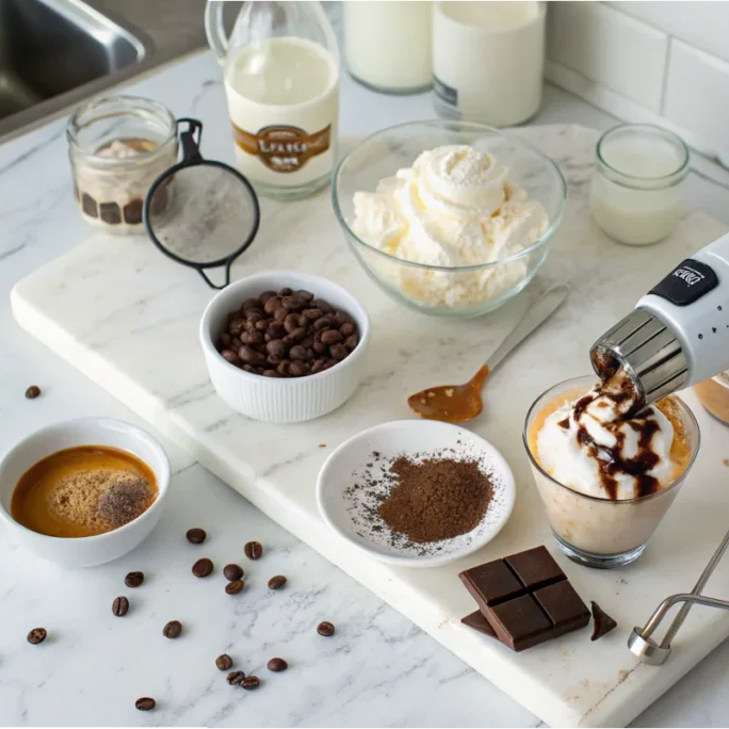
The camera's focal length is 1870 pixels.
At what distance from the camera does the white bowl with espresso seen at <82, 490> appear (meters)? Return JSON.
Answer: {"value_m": 1.037}
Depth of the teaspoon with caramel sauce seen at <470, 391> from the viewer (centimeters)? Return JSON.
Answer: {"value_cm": 110.5}
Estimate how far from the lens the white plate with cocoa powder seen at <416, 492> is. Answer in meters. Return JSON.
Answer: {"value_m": 1.042}
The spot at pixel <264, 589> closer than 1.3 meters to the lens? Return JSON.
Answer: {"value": true}
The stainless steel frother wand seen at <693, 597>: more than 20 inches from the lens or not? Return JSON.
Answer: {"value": true}
